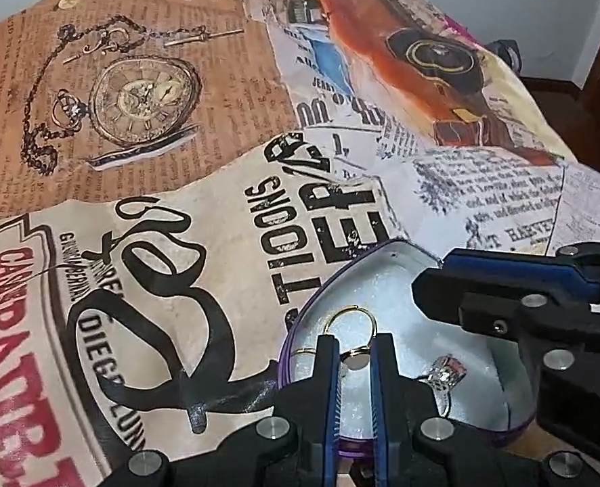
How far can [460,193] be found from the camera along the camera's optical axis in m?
0.248

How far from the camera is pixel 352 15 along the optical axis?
60.4 centimetres

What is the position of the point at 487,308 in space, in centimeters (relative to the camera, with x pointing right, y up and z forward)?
(5.4, -1.9, 11.1)

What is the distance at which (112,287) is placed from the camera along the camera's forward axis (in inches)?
8.08

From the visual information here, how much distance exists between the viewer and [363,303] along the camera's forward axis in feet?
0.539

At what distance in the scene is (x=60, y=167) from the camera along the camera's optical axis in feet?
1.174

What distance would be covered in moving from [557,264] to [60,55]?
1.722 ft

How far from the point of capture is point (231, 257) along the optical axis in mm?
208

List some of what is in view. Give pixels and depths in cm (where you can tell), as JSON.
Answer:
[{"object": "tin", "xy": [512, 396], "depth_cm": 13.8}, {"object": "gold ring", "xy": [355, 356]}]

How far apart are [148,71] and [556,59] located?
2035mm

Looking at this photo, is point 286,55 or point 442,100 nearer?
point 286,55

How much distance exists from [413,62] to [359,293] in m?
0.508

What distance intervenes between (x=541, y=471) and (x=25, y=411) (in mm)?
193

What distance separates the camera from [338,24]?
59.7cm

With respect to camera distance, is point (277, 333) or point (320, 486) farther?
point (277, 333)

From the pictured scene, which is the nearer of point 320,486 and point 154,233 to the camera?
point 320,486

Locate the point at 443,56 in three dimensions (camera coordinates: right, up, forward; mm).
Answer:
(212, 289, 563)

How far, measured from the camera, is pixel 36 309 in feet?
0.602
